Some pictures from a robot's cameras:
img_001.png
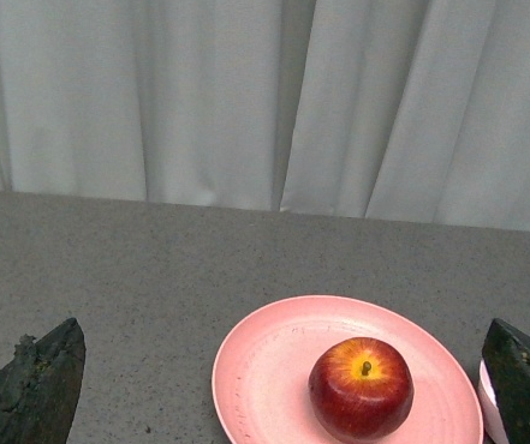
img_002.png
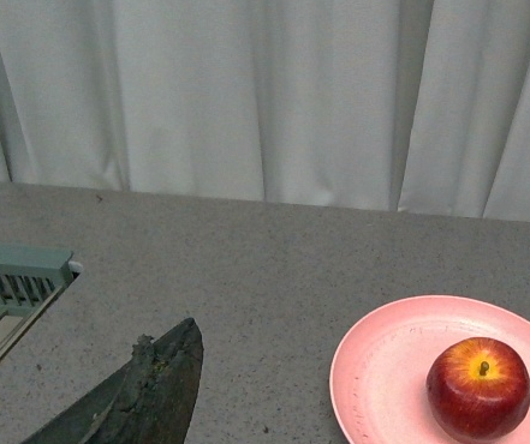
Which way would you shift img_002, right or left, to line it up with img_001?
Left
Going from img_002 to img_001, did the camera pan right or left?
Right
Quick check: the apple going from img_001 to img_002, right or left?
Right
